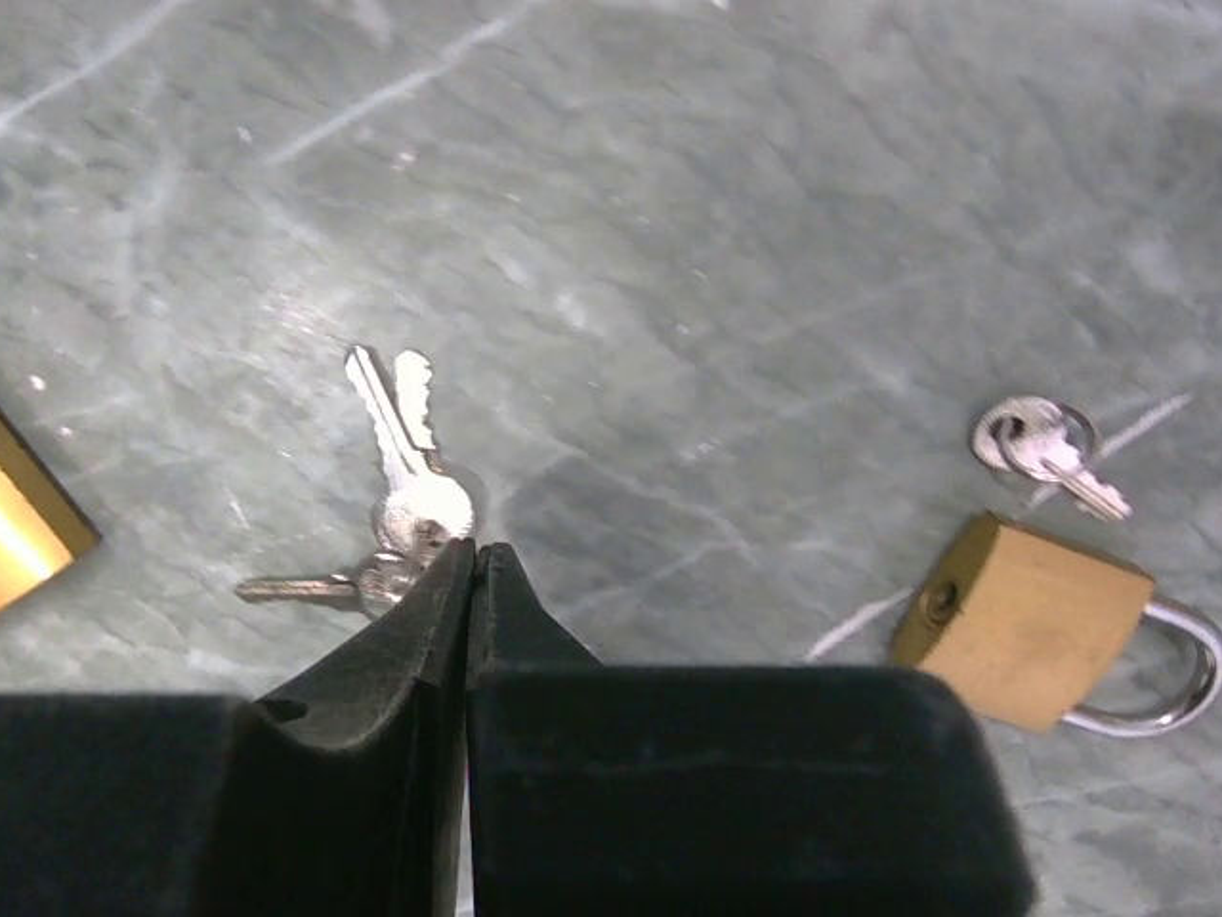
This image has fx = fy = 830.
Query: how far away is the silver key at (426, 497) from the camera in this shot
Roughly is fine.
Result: 167 mm
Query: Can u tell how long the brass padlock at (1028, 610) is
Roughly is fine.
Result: 59 mm
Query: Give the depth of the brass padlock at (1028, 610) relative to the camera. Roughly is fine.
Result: 147 mm
